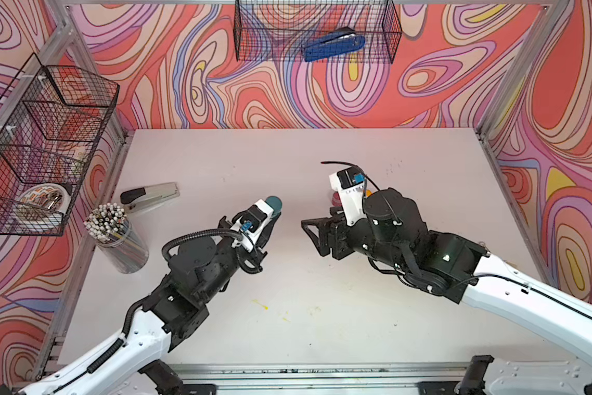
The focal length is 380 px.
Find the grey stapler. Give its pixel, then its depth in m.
(157, 194), 1.049 m
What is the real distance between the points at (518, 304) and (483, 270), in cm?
5.4
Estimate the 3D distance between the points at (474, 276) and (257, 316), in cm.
53.8
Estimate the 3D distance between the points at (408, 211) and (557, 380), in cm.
31.9
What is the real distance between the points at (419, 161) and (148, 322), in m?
0.883
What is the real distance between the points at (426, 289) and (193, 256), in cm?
32.8
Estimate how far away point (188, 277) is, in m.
0.540
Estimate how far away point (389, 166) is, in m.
1.143
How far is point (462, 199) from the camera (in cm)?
106.2
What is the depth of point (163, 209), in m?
1.051
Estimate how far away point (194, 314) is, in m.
0.580
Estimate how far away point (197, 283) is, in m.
0.570
